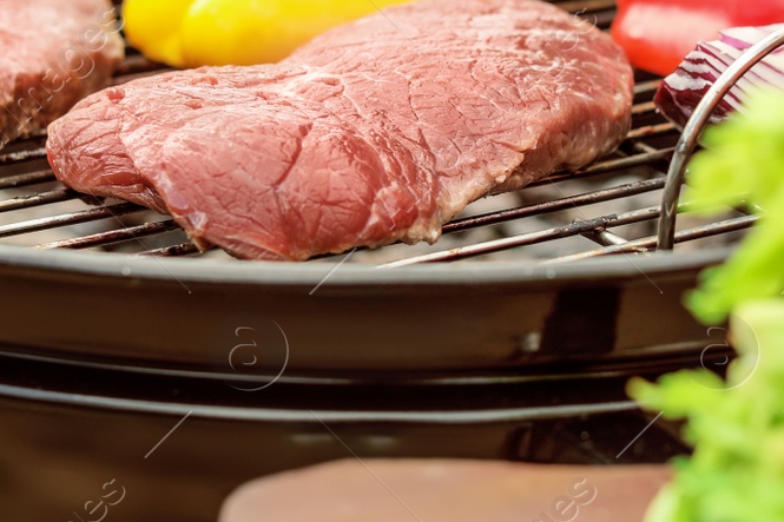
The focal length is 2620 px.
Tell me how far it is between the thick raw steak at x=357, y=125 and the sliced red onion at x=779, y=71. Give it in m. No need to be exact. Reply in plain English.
Roughly 0.13 meters.
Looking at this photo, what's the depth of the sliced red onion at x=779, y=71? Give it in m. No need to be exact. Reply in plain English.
That's 0.81 meters.
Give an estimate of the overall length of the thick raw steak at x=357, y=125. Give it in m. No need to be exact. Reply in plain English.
Looks like 0.18 meters.
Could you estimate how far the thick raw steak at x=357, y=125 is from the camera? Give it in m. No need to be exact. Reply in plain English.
Looks like 0.79 meters.
